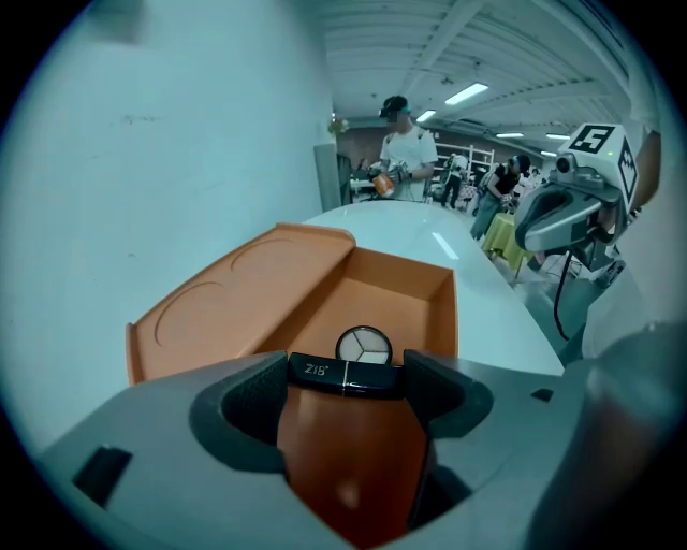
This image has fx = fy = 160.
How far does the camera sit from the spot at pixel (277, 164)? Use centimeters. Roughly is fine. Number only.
49
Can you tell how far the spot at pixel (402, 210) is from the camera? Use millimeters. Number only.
524
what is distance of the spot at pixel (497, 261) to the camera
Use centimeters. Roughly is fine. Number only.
163
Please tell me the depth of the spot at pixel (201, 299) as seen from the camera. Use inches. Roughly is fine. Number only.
5
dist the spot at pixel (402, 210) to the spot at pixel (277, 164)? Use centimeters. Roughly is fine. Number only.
47
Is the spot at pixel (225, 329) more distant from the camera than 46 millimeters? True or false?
true
